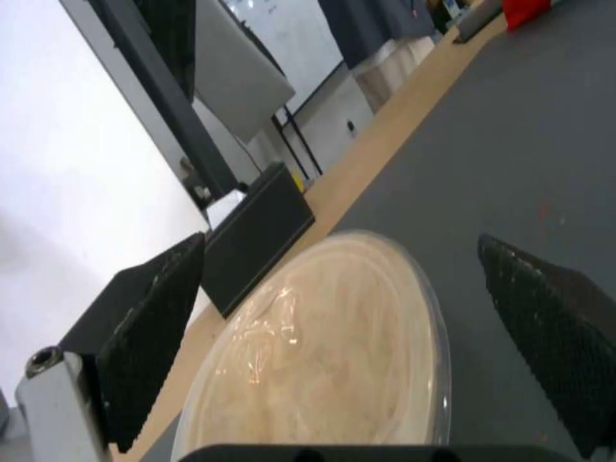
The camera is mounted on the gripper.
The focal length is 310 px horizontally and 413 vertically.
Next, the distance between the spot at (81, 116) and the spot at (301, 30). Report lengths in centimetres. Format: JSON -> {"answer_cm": 221.5}
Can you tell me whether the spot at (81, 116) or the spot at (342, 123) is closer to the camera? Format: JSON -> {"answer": "spot at (81, 116)"}
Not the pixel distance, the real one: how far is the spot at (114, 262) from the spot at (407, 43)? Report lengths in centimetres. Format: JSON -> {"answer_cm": 103.0}
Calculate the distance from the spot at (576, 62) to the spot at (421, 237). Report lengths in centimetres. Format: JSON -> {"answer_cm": 21.9}
